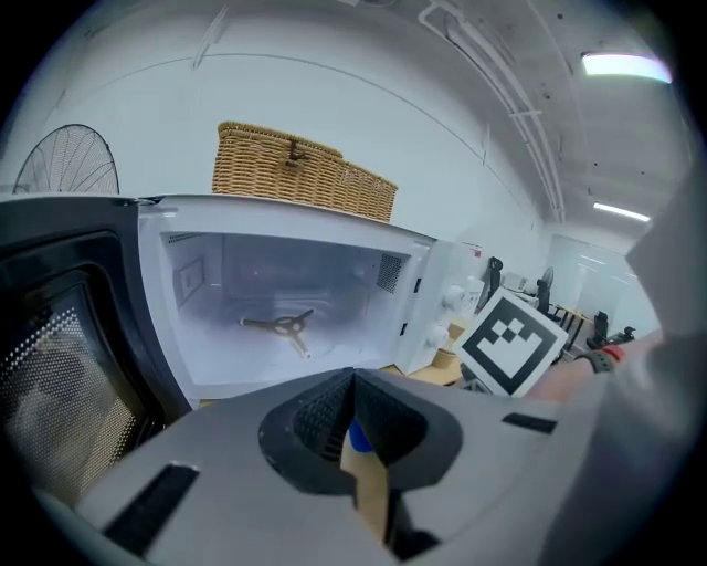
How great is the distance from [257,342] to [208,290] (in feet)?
0.52

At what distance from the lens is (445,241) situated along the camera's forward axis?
220 millimetres

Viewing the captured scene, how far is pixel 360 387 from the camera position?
0.09 metres

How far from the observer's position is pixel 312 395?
0.07 m

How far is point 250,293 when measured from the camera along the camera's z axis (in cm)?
38.9

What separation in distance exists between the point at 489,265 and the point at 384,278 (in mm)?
2349

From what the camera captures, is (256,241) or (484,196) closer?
(256,241)

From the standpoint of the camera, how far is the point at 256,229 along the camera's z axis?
129 mm

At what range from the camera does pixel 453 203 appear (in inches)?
51.47

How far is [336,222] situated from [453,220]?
1634 mm

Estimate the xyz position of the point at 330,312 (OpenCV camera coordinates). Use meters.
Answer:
(-0.053, 0.066, 0.415)

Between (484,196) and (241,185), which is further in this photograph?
(484,196)

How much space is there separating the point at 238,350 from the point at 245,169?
26.0 cm

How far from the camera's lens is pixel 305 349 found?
268 millimetres

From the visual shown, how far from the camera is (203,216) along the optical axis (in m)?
0.10

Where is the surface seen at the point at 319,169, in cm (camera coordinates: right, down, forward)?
(-4.6, -16.6, 20.7)

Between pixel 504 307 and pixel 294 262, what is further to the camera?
pixel 294 262
